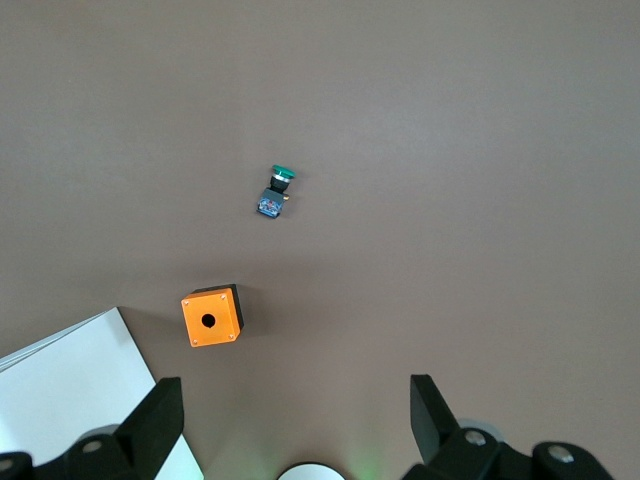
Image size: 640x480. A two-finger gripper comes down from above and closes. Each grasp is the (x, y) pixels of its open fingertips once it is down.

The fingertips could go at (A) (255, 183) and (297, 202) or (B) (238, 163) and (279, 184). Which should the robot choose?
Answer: A

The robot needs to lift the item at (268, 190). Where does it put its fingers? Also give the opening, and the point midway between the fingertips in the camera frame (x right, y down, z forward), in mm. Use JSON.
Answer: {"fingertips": [[261, 185], [292, 198]], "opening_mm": 54, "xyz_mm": [-72, -80, 623]}

